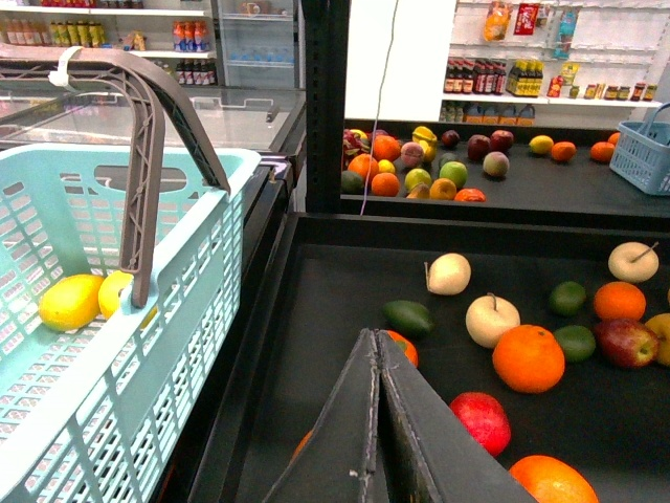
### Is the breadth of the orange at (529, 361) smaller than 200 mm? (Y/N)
Y

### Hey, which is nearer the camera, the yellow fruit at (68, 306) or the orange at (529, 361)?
The yellow fruit sits closer.

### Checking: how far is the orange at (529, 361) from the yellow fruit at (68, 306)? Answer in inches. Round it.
Somewhere around 23 in.

